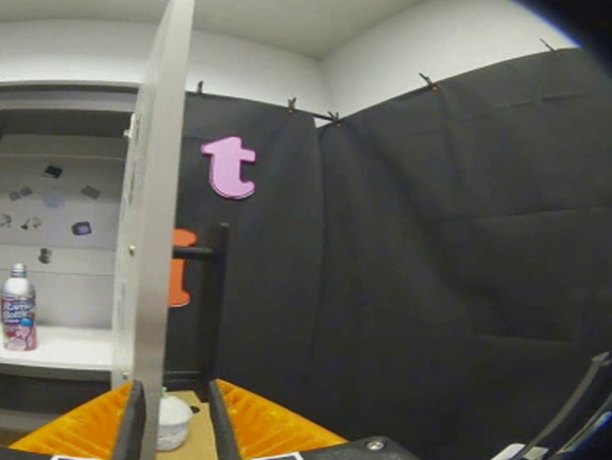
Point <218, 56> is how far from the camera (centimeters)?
Around 181.2 centimeters

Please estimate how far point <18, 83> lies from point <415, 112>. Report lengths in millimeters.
Around 1202 millimeters

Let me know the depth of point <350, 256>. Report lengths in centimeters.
Around 126.6 centimeters

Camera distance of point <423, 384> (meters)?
Around 0.927 meters

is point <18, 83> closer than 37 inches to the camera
Yes

